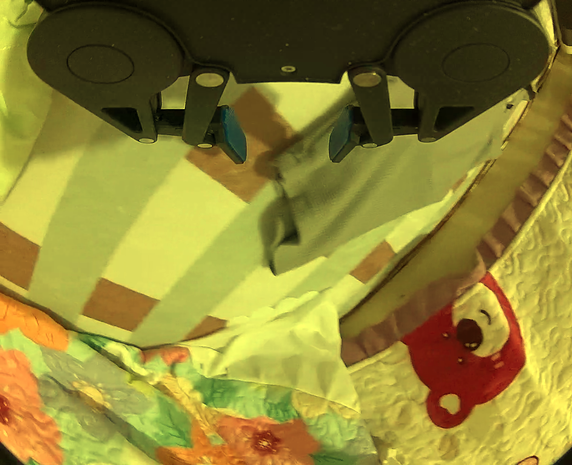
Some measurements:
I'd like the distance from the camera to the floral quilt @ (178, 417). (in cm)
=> 25.2
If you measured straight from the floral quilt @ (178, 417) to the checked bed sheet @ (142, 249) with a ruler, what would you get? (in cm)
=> 24.2
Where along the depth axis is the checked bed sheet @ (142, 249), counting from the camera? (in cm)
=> 19.3
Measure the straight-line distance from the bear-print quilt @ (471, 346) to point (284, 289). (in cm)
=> 26.6
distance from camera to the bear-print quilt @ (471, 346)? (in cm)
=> 26.6
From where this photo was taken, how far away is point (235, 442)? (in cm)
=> 28.2
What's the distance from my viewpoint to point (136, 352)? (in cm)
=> 24.5
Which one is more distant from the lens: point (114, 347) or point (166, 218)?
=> point (114, 347)
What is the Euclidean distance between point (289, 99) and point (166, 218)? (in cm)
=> 12.5
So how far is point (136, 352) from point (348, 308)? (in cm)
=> 32.0
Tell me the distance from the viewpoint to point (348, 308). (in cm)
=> 41.4
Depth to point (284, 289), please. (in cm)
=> 30.3
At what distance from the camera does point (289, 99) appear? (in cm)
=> 17.7
